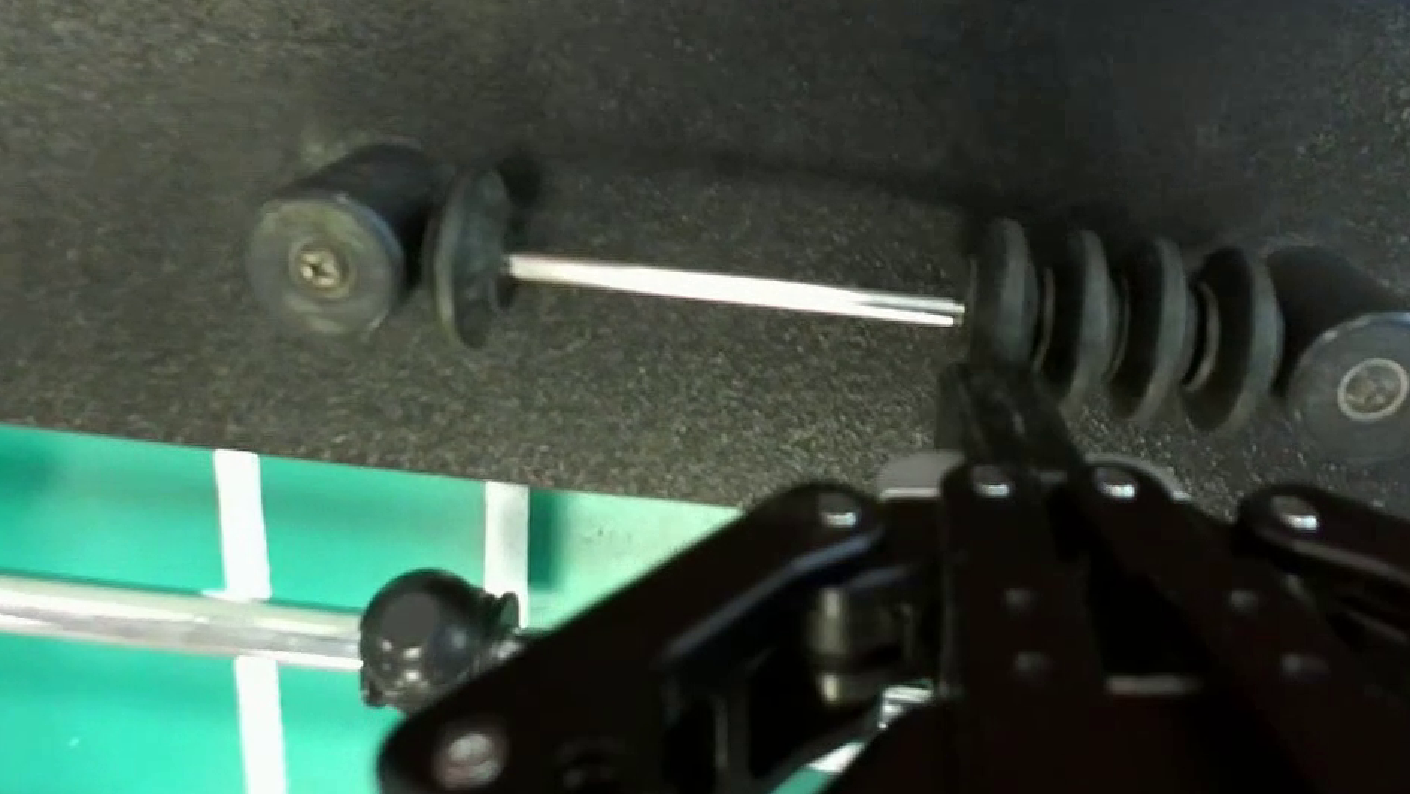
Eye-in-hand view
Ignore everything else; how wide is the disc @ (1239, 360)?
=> 0.5 inches
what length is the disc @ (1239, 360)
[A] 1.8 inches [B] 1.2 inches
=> B
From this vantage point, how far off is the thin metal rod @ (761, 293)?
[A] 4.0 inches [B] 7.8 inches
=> B
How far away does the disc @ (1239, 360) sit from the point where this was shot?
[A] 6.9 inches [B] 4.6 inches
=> A
